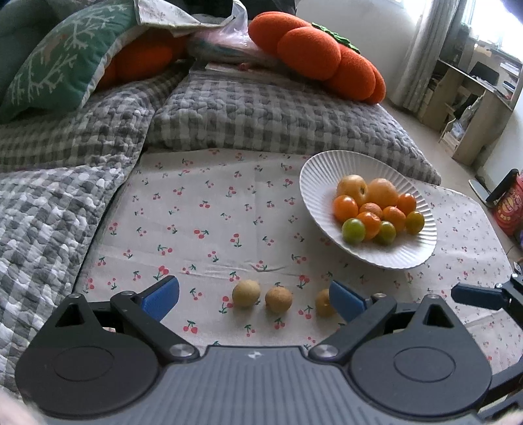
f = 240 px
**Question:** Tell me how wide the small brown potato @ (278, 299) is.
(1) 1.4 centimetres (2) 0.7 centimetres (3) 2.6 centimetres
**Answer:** 3

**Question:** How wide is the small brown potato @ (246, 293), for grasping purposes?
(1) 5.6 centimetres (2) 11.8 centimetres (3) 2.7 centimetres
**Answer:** 3

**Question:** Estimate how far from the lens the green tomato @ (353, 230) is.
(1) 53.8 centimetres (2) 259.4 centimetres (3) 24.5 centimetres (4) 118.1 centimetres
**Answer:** 3

